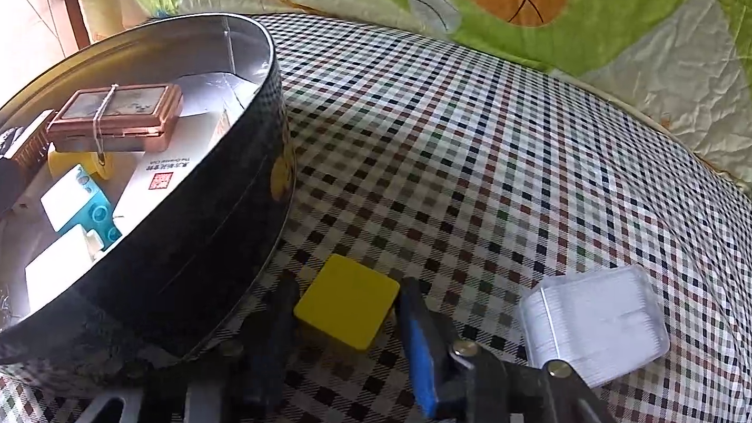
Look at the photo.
What's the grasp width for the yellow foam block located at (348, 299)? (in mm) -> I'd put it at 28 mm.
How far is the yellow foam block located at (348, 299) from me, looking through this camera? (in mm) -> About 107 mm from the camera.
How much distance separates the camera from the checked cloth? (in mm) -> Around 188 mm.
Not the pixel distance, the real one: how far is the checked cloth located at (465, 171) from the yellow foam block located at (348, 299)? (in mm) -> Just about 121 mm.
